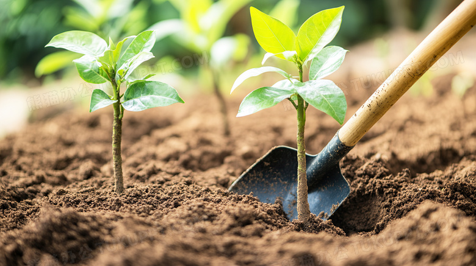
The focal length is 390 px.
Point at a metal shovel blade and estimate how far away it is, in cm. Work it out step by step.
Location: (285, 179)
Endpoints: (230, 186), (343, 178)
Size in the image = √((343 - 230)² + (186 - 178)²) = 113 px
True size ≈ 18.2 cm
Depth = focal length · true size / size in the image = 390 · 18.2 / 113 = 62.8 cm
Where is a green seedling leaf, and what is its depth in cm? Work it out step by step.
Location: (149, 95)
Endpoints: (122, 98), (177, 93)
Size in the image = √((177 - 122)² + (98 - 93)²) = 55 px
True size ≈ 7.2 cm
Depth = focal length · true size / size in the image = 390 · 7.2 / 55 = 51.1 cm
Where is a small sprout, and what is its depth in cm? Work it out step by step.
Location: (293, 86)
Endpoints: (301, 26), (301, 220)
Size in the image = 220 - 26 = 194 px
True size ≈ 24.6 cm
Depth = focal length · true size / size in the image = 390 · 24.6 / 194 = 49.5 cm
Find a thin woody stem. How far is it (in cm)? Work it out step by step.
Location: (301, 159)
Endpoints: (299, 64), (302, 221)
Size in the image = √((302 - 299)² + (221 - 64)²) = 157 px
True size ≈ 21.8 cm
Depth = focal length · true size / size in the image = 390 · 21.8 / 157 = 54.2 cm
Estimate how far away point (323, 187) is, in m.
0.625
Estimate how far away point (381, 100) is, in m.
0.514
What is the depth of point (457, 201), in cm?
54.5
